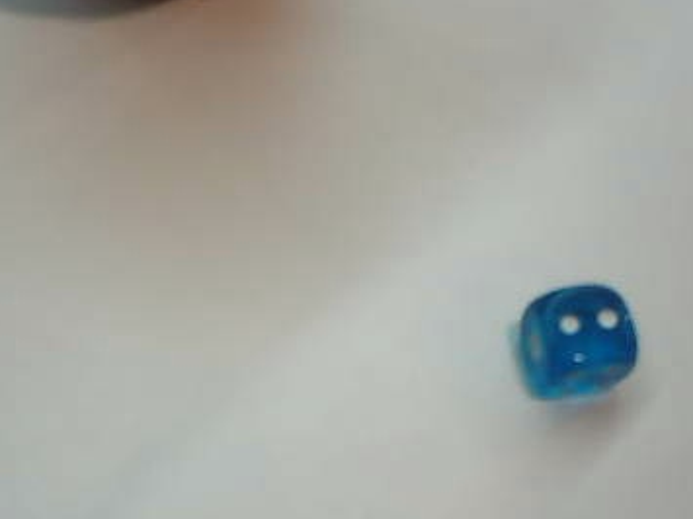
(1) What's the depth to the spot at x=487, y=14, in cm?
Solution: Roughly 15.4 cm.
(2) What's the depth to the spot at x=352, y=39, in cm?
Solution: Roughly 15.1 cm.
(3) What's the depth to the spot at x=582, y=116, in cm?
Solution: Roughly 14.4 cm.
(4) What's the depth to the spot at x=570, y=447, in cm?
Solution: Roughly 11.8 cm.
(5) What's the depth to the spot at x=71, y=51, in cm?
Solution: Roughly 14.7 cm.
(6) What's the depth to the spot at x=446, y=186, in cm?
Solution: Roughly 13.7 cm.
